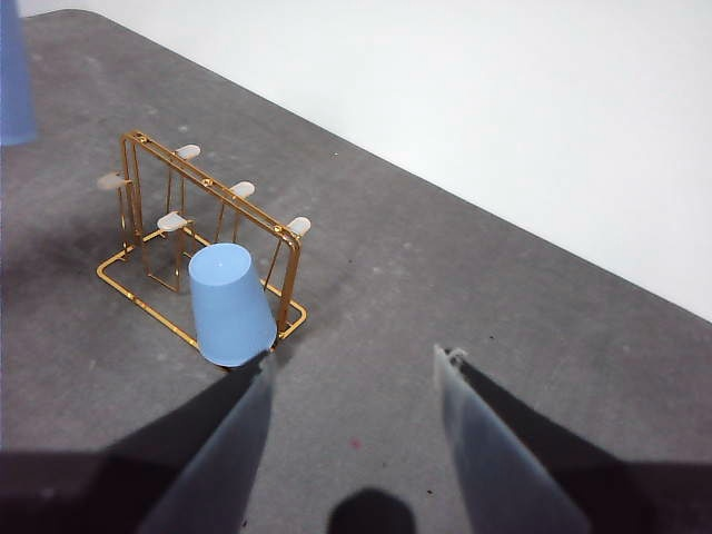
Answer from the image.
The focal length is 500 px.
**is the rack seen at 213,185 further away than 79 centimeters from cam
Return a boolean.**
false

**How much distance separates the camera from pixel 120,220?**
about 65 centimeters

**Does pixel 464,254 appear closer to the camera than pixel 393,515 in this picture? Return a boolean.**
false

